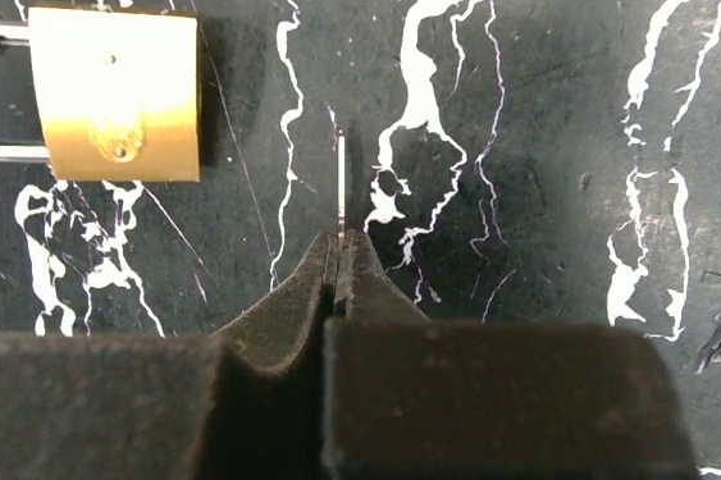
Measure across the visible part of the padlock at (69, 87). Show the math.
Real size ≈ 4.5 cm
Opposite edges: (69, 8), (69, 179)
Apparent size = 179 - 8 = 171 px
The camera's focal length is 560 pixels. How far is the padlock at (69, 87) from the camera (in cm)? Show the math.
Depth = focal length × real size / apparent size = 560 × 4.5 / 171 = 14.7 cm
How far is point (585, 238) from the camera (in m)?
0.140
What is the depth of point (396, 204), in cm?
15.4
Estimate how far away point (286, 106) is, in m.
0.157
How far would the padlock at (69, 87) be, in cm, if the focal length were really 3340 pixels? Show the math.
Depth = focal length × real size / apparent size = 3340 × 4.5 / 171 = 87.9 cm
